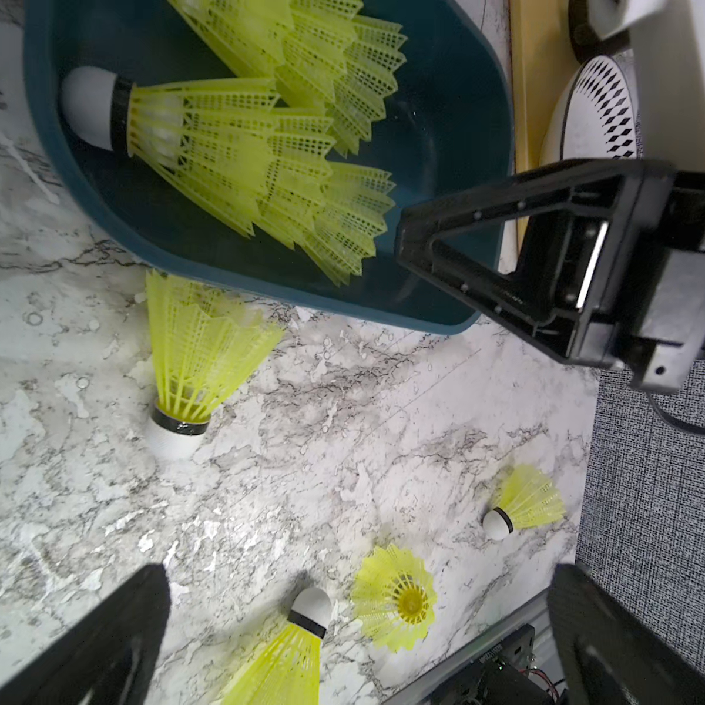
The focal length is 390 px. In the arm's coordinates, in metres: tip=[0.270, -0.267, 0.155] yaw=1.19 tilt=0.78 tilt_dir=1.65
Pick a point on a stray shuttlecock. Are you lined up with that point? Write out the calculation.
Stray shuttlecock: pixel (283, 674)
Where the gripper would land if it went straight down: (181, 446)
Gap right in the picture ≈ 0.045 m
Gap up in the picture ≈ -0.137 m
Picture right, in the arm's axes = (cos(yaw), sin(yaw)) = (cos(1.19), sin(1.19)) = (0.372, 0.928)
Picture up, in the arm's axes = (-sin(yaw), cos(yaw)) = (-0.928, 0.372)
Move = gap right × picture right + gap up × picture up = 0.045 × (0.372, 0.928) + (-0.137) × (-0.928, 0.372) = (0.144, -0.009) m
Target = tip + move = (0.270, -0.267) + (0.144, -0.009) = (0.414, -0.276) m
Length of the move = √(0.144² + (-0.009)²) = 0.144 m
Lined up (within 0.02 m)? 0.144 ≥ 0.02, so no
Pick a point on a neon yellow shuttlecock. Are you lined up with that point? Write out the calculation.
Neon yellow shuttlecock: pixel (197, 128)
Where the gripper would land if it went straight down: (181, 446)
Gap right in the picture ≈ 0.010 m
Gap up in the picture ≈ 0.127 m
Picture right, in the arm's axes = (cos(yaw), sin(yaw)) = (cos(1.19), sin(1.19)) = (0.372, 0.928)
Picture up, in the arm's axes = (-sin(yaw), cos(yaw)) = (-0.928, 0.372)
Move = gap right × picture right + gap up × picture up = 0.010 × (0.372, 0.928) + 0.127 × (-0.928, 0.372) = (-0.114, 0.057) m
Target = tip + move = (0.270, -0.267) + (-0.114, 0.057) = (0.156, -0.210) m
Length of the move = √((-0.114)² + 0.057²) = 0.127 m
Lined up (within 0.02 m)? 0.127 ≥ 0.02, so no
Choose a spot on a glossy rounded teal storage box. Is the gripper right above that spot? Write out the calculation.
Glossy rounded teal storage box: pixel (443, 136)
Where the gripper would land if it went straight down: (181, 446)
Gap right in the picture ≈ 0.189 m
Gap up in the picture ≈ 0.168 m
Picture right, in the arm's axes = (cos(yaw), sin(yaw)) = (cos(1.19), sin(1.19)) = (0.372, 0.928)
Picture up, in the arm's axes = (-sin(yaw), cos(yaw)) = (-0.928, 0.372)
Move = gap right × picture right + gap up × picture up = 0.189 × (0.372, 0.928) + 0.168 × (-0.928, 0.372) = (-0.086, 0.238) m
Target = tip + move = (0.270, -0.267) + (-0.086, 0.238) = (0.184, -0.029) m
Length of the move = √((-0.086)² + 0.238²) = 0.253 m
Lined up (within 0.02 m)? 0.253 ≥ 0.02, so no
